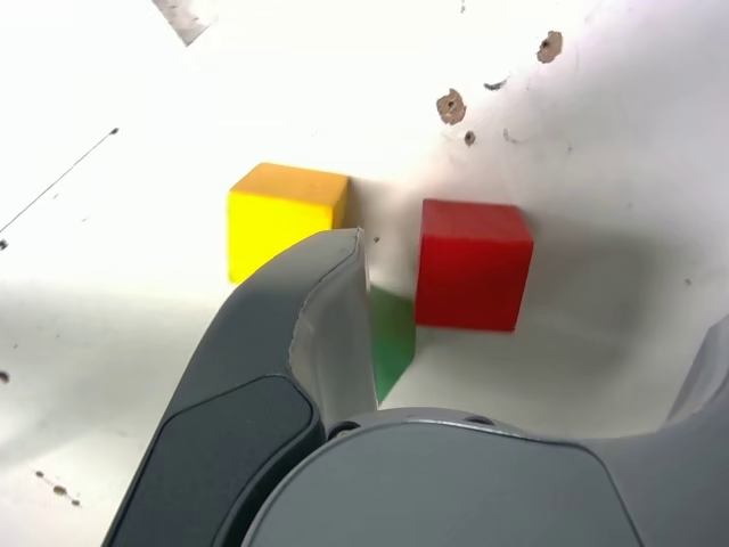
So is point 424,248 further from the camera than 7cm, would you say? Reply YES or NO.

YES

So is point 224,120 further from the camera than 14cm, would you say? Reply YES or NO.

YES

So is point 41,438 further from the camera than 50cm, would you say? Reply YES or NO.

NO

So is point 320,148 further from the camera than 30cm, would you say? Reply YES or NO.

NO

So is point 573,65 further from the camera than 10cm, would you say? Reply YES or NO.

YES

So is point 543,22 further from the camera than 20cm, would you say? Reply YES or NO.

NO

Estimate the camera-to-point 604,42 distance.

15.8cm

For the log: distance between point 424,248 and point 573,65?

8.8cm

